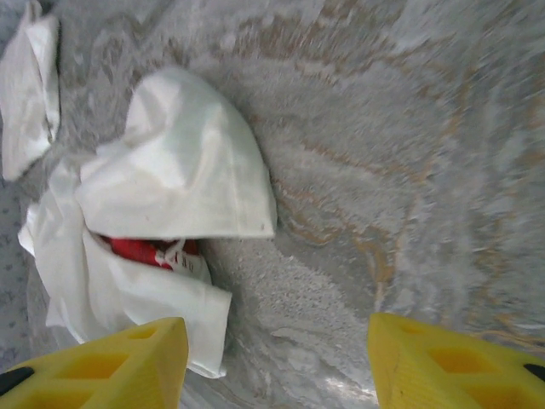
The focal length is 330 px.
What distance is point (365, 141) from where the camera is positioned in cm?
17.6

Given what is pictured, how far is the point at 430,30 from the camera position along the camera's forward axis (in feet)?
0.502

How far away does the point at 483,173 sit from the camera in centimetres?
14.1

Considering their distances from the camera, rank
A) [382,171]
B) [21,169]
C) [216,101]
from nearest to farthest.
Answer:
[382,171], [216,101], [21,169]

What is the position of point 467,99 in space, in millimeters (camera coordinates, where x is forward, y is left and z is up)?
(144, -85, 46)

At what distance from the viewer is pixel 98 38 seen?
383 millimetres

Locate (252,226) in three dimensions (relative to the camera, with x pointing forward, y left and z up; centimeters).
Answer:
(20.9, 1.3, -1.3)

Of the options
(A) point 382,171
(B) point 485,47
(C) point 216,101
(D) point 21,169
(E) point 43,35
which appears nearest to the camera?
(B) point 485,47

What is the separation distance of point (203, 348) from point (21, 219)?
1.968ft

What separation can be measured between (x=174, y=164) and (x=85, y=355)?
6.26 inches

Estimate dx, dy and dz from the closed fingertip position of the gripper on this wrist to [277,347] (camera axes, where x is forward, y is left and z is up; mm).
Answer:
(128, -1, -60)

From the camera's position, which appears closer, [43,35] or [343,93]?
[343,93]

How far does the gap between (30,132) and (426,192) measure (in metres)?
0.567

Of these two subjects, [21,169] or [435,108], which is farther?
[21,169]

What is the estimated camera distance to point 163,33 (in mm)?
296

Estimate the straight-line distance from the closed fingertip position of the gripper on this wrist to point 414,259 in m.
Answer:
0.096

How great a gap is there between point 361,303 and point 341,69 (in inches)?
5.09

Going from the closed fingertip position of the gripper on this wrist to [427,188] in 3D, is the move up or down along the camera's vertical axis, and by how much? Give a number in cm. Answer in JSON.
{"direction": "up", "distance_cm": 4.3}

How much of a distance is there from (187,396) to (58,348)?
1.169 ft

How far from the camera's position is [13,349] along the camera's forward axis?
665 mm

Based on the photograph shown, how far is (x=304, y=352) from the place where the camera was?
0.679 ft

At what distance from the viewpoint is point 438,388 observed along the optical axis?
0.057 metres

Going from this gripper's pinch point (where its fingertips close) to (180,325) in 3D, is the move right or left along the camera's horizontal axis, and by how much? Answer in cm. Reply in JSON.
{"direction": "left", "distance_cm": 2.6}

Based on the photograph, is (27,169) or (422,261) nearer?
(422,261)

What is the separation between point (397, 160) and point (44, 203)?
12.72 inches

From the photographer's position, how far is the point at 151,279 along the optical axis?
23.1 centimetres

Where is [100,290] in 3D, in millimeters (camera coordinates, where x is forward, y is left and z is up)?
(256, 135, -67)
